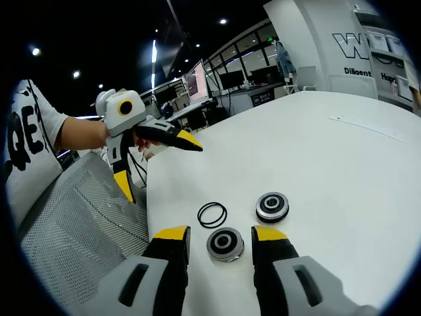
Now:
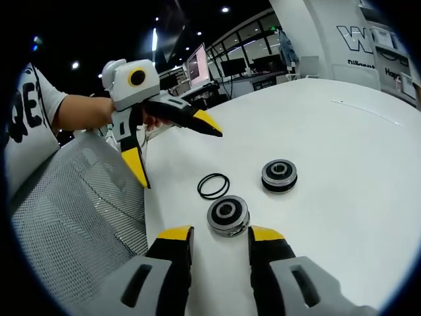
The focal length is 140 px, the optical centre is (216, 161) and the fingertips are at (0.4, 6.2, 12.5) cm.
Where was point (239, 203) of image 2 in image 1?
[234, 235]
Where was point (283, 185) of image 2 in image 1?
[276, 218]
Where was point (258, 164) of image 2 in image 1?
[253, 194]
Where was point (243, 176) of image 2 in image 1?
[239, 206]
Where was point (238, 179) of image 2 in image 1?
[235, 209]
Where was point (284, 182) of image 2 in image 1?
[276, 215]
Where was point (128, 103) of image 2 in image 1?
[119, 130]
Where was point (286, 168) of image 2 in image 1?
[278, 202]
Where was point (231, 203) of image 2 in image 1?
[227, 235]
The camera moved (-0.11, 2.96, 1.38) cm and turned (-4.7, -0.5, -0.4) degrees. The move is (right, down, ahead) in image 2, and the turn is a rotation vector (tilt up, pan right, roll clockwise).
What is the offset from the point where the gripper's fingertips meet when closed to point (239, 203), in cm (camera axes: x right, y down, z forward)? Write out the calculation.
Same point in image 1: (234, 235)
Lens distortion: too large to triangulate
Depth by eye ≈ 13.4 cm
Right of the camera = (x - centre x) · depth / focal length = (239 - 216) · 13.4 / 140 = 2.2 cm
Down from the camera = (y - centre y) · depth / focal length = (203 - 161) · 13.4 / 140 = 4.0 cm
From the fingertips = (right, down, depth) - fingertips = (2.2, 4.0, 13.4) - (0.4, 6.2, 12.5) = (1.8, -2.2, 0.9) cm
Between the fingers? no
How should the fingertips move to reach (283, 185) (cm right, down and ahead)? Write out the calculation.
Same point in image 1: (276, 218)
Lens distortion: too large to triangulate
Depth by eye ≈ 13.5 cm
Right of the camera ≈ 7.1 cm
Down from the camera ≈ 2.5 cm
From the fingertips = (right, down, depth) - fingertips = (7.1, 2.5, 13.5) - (0.4, 6.2, 12.5) = (6.7, -3.7, 1.0) cm
Between the fingers? no
